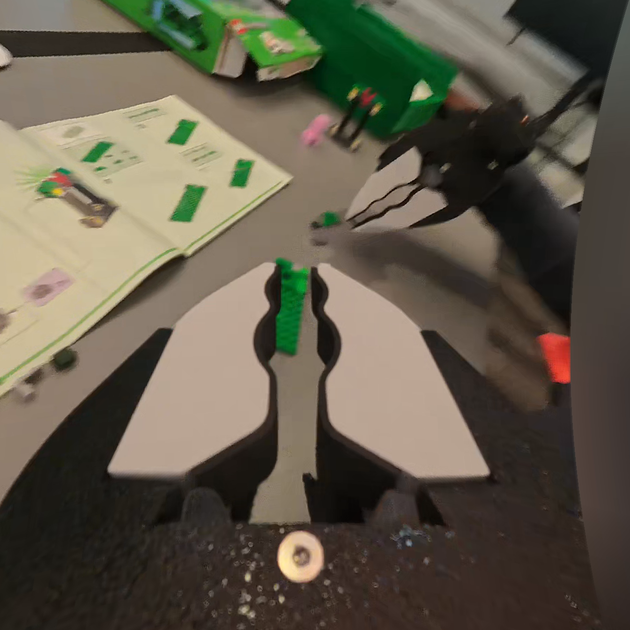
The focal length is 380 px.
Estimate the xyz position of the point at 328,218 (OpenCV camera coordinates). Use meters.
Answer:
(0.014, -0.113, 0.431)

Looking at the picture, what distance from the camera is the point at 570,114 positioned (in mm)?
3345

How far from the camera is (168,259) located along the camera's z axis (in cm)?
27.2

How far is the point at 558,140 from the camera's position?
343.1 cm

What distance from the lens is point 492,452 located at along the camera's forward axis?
7.0 centimetres

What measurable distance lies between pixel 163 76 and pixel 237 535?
56.6 cm

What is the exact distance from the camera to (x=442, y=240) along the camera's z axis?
1.783 feet

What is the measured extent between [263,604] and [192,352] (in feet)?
0.174

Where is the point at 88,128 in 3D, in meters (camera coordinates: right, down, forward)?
(-0.214, -0.178, 0.335)

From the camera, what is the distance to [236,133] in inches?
18.14

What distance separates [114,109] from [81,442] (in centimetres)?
42.6

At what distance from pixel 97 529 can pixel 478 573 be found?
0.175 feet

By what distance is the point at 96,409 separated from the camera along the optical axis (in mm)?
73

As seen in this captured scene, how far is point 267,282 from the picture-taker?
11.4 cm

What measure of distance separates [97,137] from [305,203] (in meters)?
0.220

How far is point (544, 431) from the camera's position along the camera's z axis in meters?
0.297

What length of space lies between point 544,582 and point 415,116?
0.765 meters

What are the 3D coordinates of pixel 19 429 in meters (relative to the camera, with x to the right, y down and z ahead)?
(-0.149, 0.057, 0.186)
